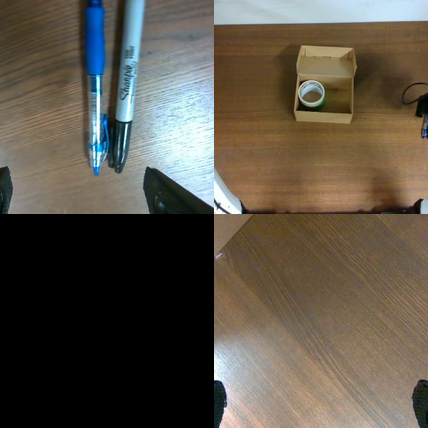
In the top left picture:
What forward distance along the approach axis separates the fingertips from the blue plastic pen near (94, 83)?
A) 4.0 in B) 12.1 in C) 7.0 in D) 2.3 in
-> D
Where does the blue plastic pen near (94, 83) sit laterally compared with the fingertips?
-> right: 0.4 in
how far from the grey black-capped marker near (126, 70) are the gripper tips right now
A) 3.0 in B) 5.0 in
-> A
